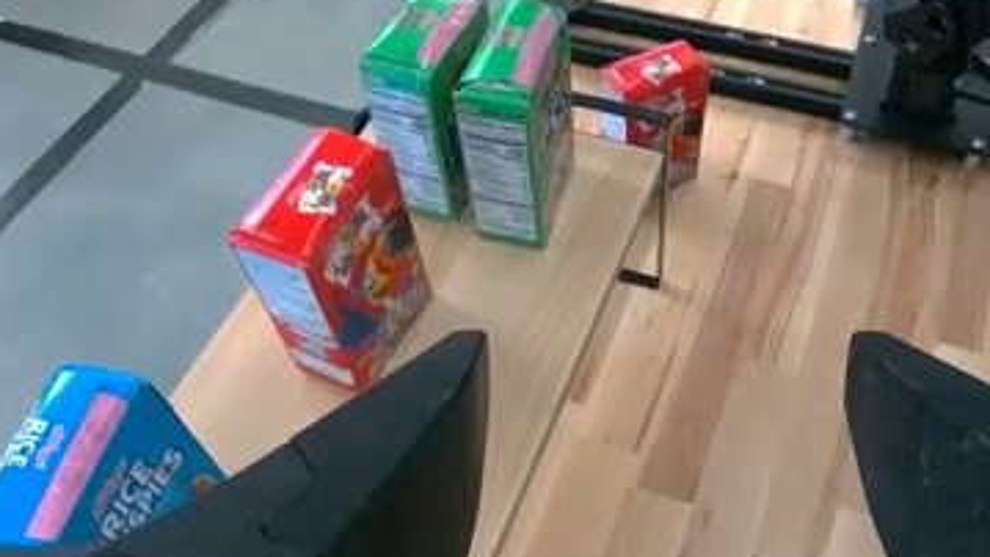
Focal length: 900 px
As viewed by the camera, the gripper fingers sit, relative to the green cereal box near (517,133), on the right.
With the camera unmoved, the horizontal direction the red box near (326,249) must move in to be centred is right.
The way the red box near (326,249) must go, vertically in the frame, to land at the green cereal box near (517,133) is up.
